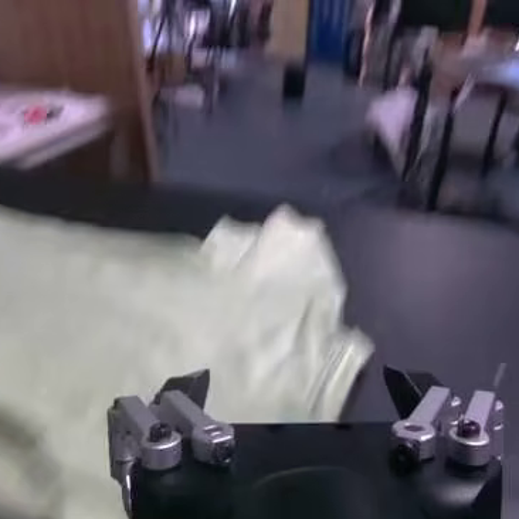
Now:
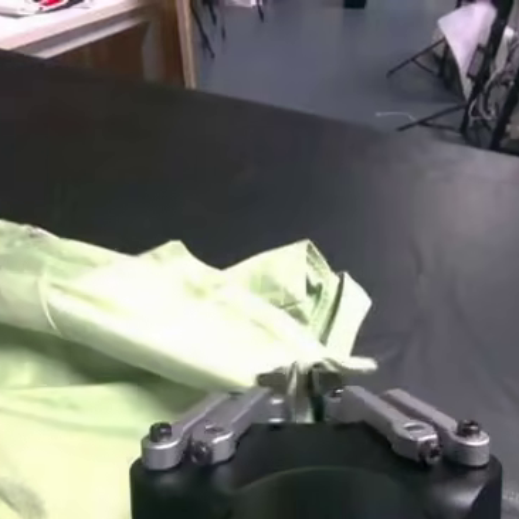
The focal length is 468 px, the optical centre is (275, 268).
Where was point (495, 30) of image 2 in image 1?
[417, 114]
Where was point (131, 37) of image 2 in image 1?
[100, 140]
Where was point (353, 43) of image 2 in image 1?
[295, 129]
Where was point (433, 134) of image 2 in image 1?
[375, 204]
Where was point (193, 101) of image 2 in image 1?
[173, 195]
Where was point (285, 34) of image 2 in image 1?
[232, 125]
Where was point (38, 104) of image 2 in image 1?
[41, 206]
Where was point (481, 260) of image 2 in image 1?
[418, 301]
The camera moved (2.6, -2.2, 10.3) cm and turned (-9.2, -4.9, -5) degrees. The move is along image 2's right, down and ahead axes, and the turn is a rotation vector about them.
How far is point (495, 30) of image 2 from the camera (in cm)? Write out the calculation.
Match in image 1: (417, 114)
Lens distortion: small
Corrected for the turn = (417, 114) rotated by (9.2, 4.9, 5) degrees = (492, 35)
Parallax in y = 35 - 30 = 5 px, too small to triangulate
Estimated depth ≈ 194.6 cm
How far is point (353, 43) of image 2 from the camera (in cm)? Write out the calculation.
Match in image 1: (295, 129)
Lens distortion: small
Corrected for the turn = (295, 129) rotated by (9.2, 4.9, 5) degrees = (354, 45)
Parallax in y = 45 - 43 = 2 px, too small to triangulate
Estimated depth ≈ 368.1 cm
